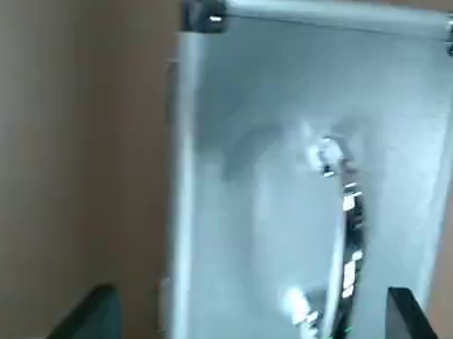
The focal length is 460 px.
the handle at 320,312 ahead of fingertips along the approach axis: 83 mm.
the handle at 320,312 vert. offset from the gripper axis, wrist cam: Down by 50 mm.
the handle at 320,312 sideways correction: Right by 29 mm.
